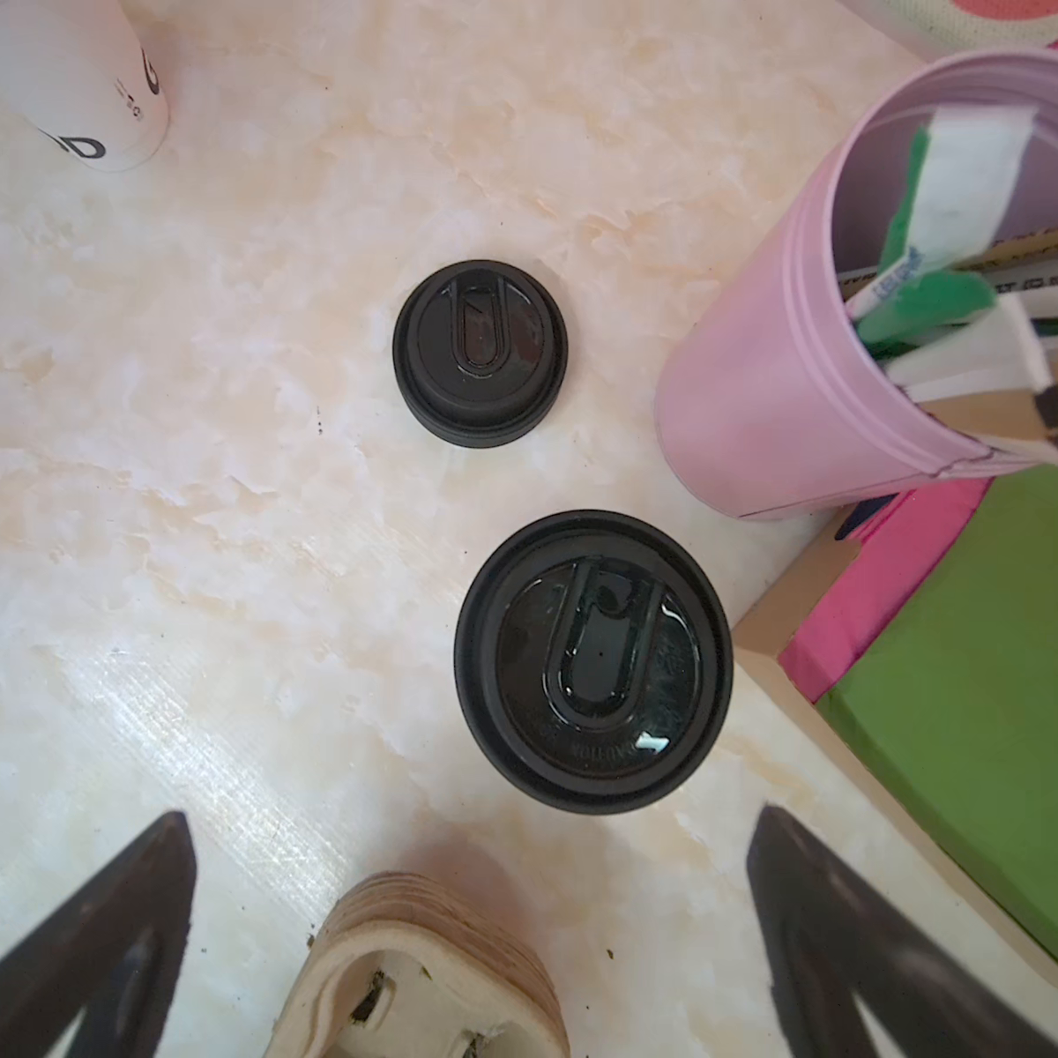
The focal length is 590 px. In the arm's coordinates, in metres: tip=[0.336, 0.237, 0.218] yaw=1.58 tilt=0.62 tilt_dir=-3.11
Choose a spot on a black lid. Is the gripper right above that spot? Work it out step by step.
Black lid: pixel (593, 644)
Going straight down, the gripper lands at: (473, 727)
Error right in the picture ≈ 0.036 m
Error up in the picture ≈ 0.025 m
Picture right, in the arm's axes = (cos(yaw), sin(yaw)) = (cos(1.58), sin(1.58)) = (-0.009, 1.000)
Picture up, in the arm's axes = (-sin(yaw), cos(yaw)) = (-1.000, -0.009)
Move = error right × picture right + error up × picture up = 0.036 × (-0.009, 1.000) + 0.025 × (-1.000, -0.009) = (-0.025, 0.036) m
Goal = tip + move = (0.336, 0.237) + (-0.025, 0.036) = (0.311, 0.273) m
Length of the move = √((-0.025)² + 0.036²) = 0.044 m
Lined up (within 0.02 m)? 0.044 ≥ 0.02, so no
